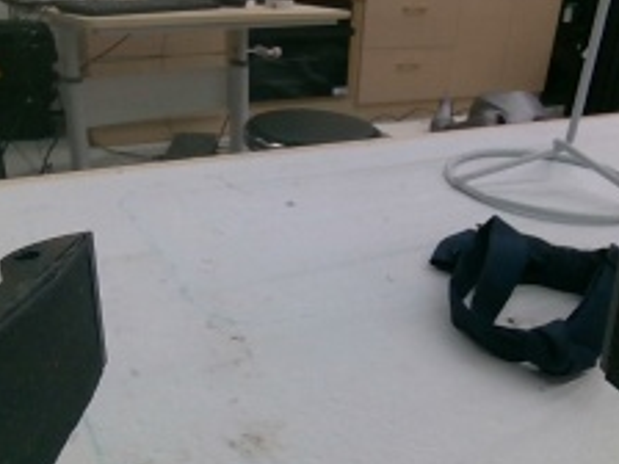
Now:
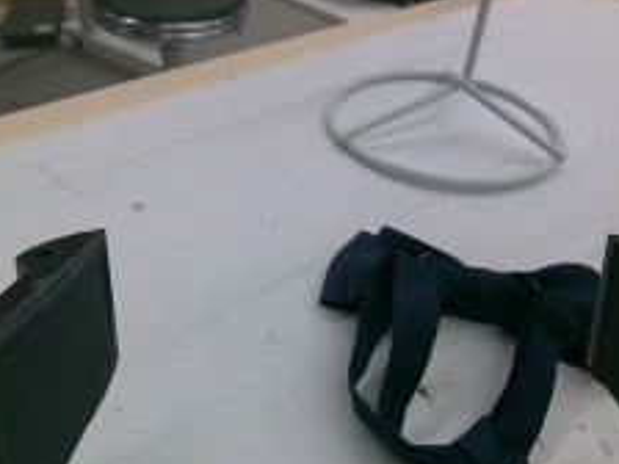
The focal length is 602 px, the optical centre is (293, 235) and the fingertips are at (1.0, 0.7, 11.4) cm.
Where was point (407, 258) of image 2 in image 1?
[502, 226]
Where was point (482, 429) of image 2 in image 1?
[557, 326]
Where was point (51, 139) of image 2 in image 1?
[226, 165]
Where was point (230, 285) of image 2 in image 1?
[359, 249]
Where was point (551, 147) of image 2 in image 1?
out of view
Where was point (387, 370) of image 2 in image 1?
[479, 287]
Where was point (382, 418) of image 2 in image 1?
[475, 313]
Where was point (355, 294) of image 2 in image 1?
[458, 249]
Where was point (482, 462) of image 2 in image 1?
[555, 339]
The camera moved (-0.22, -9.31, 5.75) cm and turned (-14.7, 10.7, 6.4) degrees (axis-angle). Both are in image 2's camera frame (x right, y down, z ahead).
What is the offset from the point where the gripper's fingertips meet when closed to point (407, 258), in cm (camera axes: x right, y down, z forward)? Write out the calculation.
Match in image 1: (502, 226)
Lens distortion: small
With the camera's turn undone = (502, 226) rotated by (14.7, -10.7, -6.4) degrees = (377, 54)
Parallax in y = 54 - 258 = -204 px
Pixels from centre = 54 - 235 = -181 px
Depth = (focal length * move down - pixels from centre * move ahead) / parallax = (602 * (-9.31) - (-181) * 5.75) / (-204) = (-5604.62 - (-1040.75)) / (-204) = -4563.87 / (-204) = 22.4 cm
Right of the camera = (x - centre x) * depth / focal length = (407 - 293) * 22.4 / 602 = 4.2 cm
Down from the camera = (y - centre y) * depth / focal length = (258 - 235) * 22.4 / 602 = 0.9 cm
From the fingertips = (right, down, depth) - fingertips = (4.2, 0.9, 22.4) - (1.0, 0.7, 11.4) = (3.2, 0.2, 11.0) cm
Is that point where the fingertips would close? no
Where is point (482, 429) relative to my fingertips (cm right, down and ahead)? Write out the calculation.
Match in image 1: (557, 326)
Lens distortion: small
With the camera's turn undone = (557, 326) rotated by (14.7, -10.7, -6.4) degrees = (431, 148)
Parallax in y = 148 - 429 = -281 px
Pixels from centre = 148 - 235 = -87 px
Depth = (focal length * move down - pixels from centre * move ahead) / parallax = (602 * (-9.31) - (-87) * 5.75) / (-281) = (-5604.62 - (-500.25)) / (-281) = -5104.37 / (-281) = 18.2 cm
Right of the camera = (x - centre x) * depth / focal length = (482 - 293) * 18.2 / 602 = 5.7 cm
Down from the camera = (y - centre y) * depth / focal length = (429 - 235) * 18.2 / 602 = 5.9 cm
From the fingertips = (right, down, depth) - fingertips = (5.7, 5.9, 18.2) - (1.0, 0.7, 11.4) = (4.7, 5.2, 6.8) cm
Is that point where the fingertips would close? no
